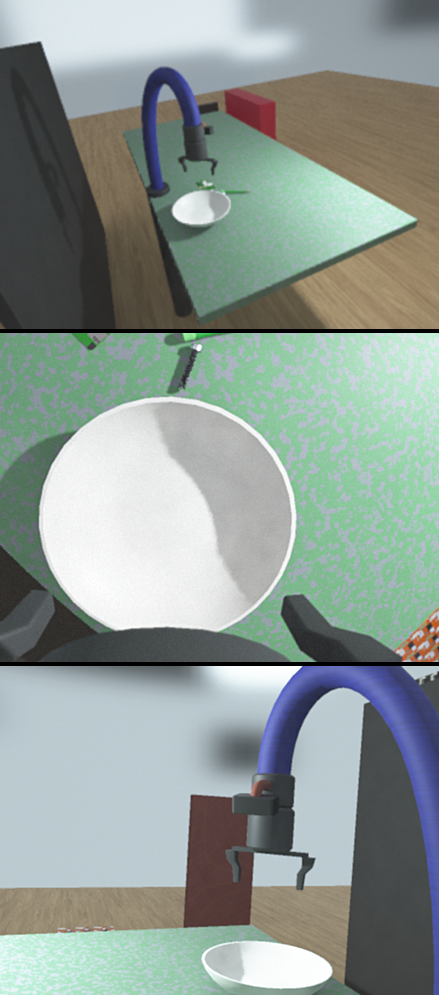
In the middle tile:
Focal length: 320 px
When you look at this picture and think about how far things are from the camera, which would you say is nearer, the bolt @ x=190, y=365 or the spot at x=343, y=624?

The bolt @ x=190, y=365 sits closer.

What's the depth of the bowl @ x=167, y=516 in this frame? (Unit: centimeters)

25.8 cm or so.

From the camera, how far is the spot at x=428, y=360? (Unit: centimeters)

The depth is 26.5 cm.

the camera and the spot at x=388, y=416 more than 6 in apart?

yes

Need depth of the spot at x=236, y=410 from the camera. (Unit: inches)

It's 9.8 in away.

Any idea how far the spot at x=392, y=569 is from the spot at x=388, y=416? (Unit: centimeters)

Roughly 16.1 cm in a straight line.

